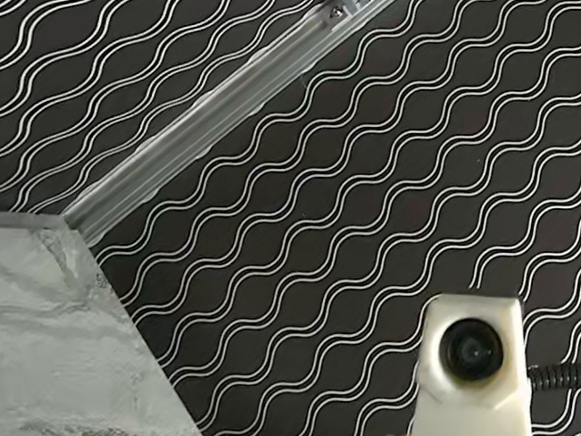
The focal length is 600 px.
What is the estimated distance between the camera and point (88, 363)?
623mm

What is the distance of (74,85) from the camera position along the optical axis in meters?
0.622

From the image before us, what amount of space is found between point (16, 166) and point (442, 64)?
415mm

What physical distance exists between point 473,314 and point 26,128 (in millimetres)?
530

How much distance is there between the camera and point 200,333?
730 millimetres

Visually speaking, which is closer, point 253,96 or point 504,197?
point 504,197

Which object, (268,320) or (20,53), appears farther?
(268,320)

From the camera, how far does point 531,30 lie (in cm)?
61.3

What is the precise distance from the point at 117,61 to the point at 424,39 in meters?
0.302

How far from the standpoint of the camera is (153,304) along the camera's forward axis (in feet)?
2.469

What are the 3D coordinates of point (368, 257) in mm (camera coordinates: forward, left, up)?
(672, -88, -40)

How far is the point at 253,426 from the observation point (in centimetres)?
70.2

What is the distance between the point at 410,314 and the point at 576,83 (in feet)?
0.975

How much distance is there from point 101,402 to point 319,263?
22.1 cm

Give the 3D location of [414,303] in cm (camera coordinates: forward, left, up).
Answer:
(64.5, -13.3, -8.5)

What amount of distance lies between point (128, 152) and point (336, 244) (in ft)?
0.783

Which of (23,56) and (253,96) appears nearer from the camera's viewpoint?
(23,56)

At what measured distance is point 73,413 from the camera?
0.574 meters

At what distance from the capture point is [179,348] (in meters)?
0.737

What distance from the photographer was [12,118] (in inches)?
24.39

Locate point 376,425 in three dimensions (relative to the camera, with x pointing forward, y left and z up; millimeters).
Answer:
(656, -94, -201)
